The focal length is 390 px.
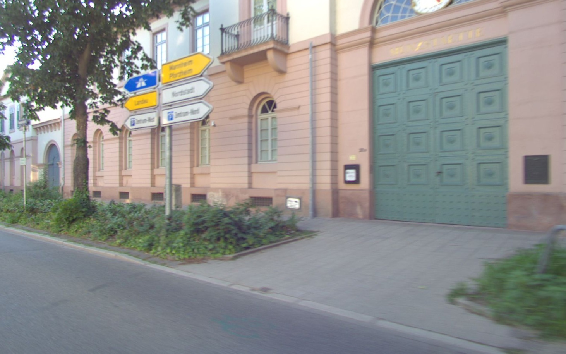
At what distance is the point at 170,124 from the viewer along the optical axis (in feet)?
28.0

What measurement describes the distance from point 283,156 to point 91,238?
6344 mm

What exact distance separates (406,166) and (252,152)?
17.7ft

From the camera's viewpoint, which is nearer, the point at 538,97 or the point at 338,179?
the point at 538,97

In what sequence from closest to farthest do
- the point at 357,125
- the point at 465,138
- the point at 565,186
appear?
1. the point at 565,186
2. the point at 465,138
3. the point at 357,125

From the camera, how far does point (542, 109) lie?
9102 millimetres

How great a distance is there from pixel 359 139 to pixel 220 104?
19.0ft

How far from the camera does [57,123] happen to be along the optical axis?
84.6ft

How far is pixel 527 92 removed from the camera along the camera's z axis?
30.4 feet

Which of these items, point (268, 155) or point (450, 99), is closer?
point (450, 99)

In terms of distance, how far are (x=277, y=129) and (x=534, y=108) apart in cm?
700

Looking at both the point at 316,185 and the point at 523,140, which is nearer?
the point at 523,140

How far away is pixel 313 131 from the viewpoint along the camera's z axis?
12.0m

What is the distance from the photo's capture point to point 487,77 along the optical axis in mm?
10051

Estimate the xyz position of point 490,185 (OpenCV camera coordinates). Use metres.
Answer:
(5.08, 0.20, 9.97)

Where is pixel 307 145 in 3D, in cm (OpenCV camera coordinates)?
(76, -96, 1237)

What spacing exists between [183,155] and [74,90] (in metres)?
6.47

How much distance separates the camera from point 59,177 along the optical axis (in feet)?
85.6

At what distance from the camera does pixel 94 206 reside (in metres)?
12.0

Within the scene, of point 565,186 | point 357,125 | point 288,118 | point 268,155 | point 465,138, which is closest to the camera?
point 565,186

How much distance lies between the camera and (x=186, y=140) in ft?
55.5

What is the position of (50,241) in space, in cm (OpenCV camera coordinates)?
(-609, 163, 964)

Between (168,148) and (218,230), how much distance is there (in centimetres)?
1132
